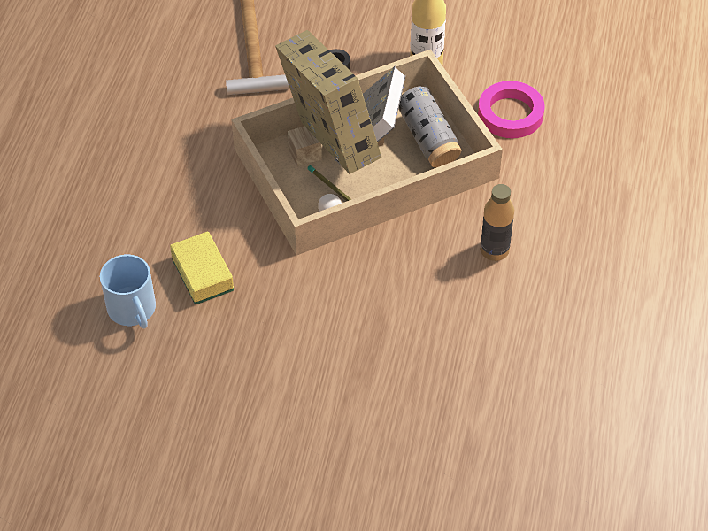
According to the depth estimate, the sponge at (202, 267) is 2.5 m from the camera.
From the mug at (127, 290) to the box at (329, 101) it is 0.4 m.
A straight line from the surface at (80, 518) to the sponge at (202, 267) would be 0.5 m long.
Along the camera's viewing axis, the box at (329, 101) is 2.4 m out.
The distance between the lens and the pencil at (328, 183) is 2.6 m.
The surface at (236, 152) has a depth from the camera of 2.7 m.
